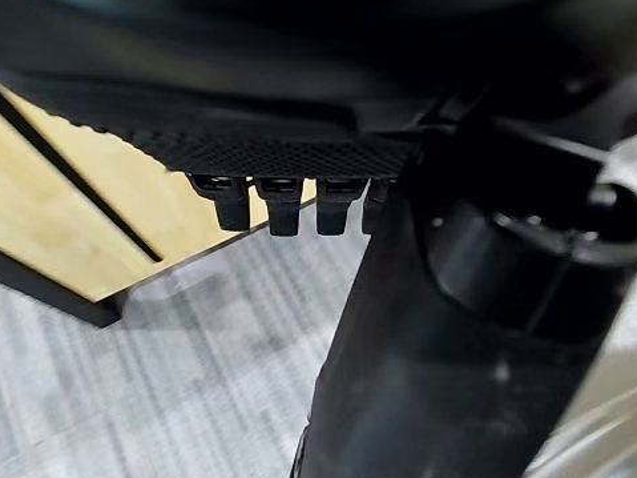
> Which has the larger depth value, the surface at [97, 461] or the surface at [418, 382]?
the surface at [97, 461]
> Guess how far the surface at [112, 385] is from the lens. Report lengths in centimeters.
66.6 centimetres
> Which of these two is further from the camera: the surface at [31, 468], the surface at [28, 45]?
the surface at [31, 468]
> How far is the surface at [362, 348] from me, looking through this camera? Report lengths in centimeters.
6.5 centimetres
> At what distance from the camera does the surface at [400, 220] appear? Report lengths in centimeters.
5.9 centimetres
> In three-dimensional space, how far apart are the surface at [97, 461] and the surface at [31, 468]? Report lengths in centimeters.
11.1 centimetres
